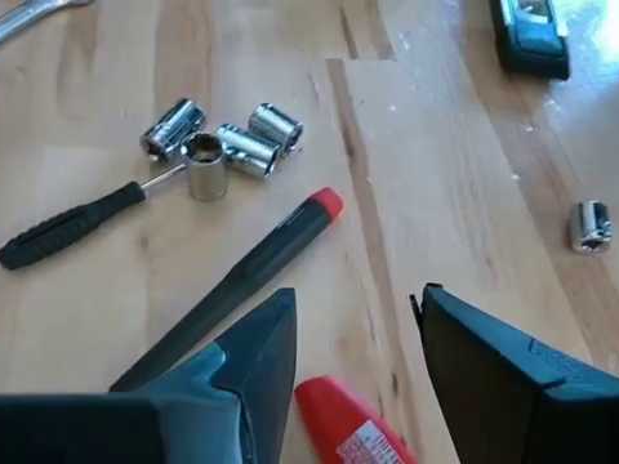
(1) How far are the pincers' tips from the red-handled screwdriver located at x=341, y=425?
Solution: Approximately 2.0 inches.
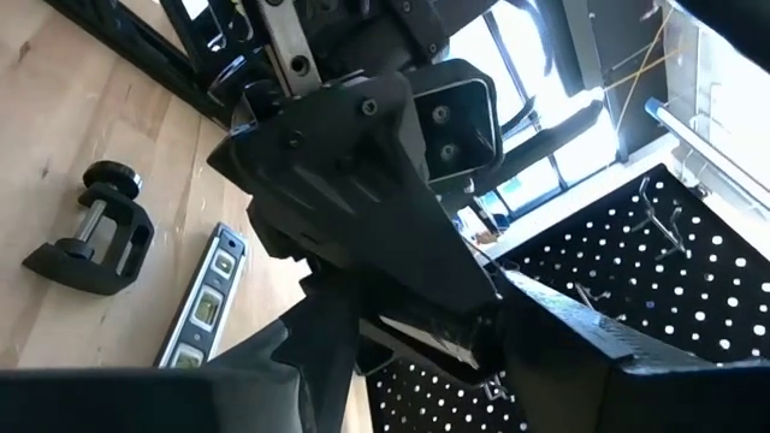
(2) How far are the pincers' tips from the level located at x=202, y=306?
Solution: Approximately 12.0 inches.
